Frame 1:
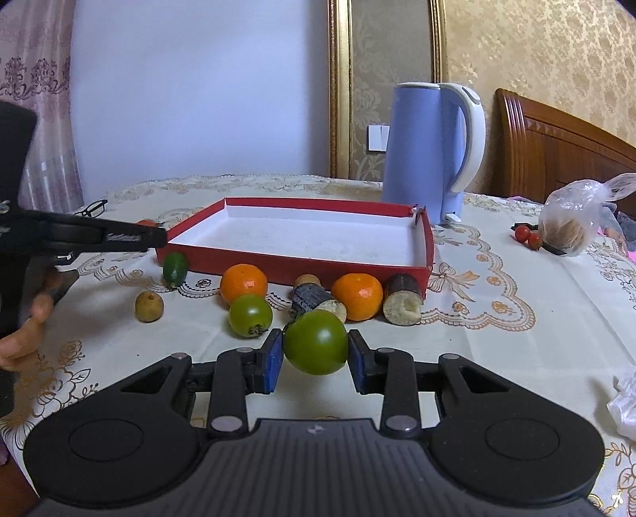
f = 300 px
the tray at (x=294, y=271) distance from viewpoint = 0.284 metres
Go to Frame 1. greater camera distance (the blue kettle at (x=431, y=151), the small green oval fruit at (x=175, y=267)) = the blue kettle
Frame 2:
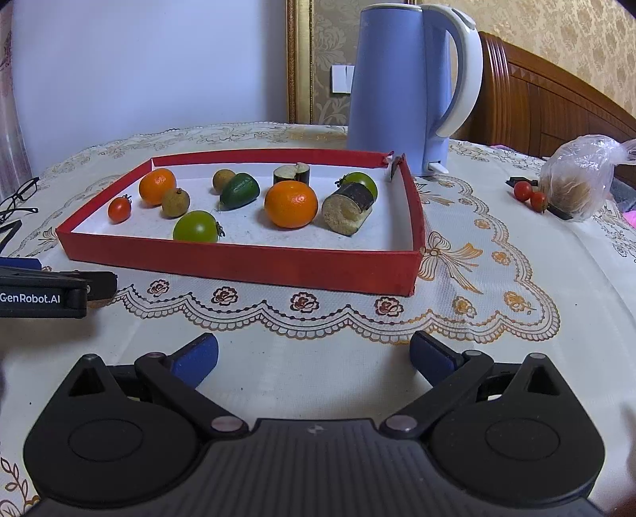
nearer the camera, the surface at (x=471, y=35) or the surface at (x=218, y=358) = the surface at (x=218, y=358)
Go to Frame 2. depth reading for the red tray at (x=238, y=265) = 0.183 metres
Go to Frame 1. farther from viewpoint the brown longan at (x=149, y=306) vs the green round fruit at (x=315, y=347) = the brown longan
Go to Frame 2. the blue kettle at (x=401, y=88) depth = 0.297 metres
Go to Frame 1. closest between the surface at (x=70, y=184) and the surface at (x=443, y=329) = the surface at (x=443, y=329)
